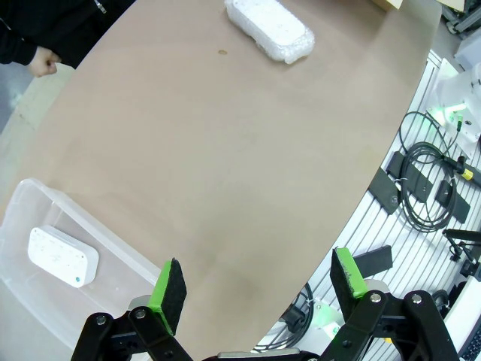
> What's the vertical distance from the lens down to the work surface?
45.2 cm
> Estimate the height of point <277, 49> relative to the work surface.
4.5 cm
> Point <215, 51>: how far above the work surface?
0.0 cm
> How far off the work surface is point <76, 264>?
5.2 cm
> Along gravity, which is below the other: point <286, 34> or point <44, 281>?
point <44, 281>
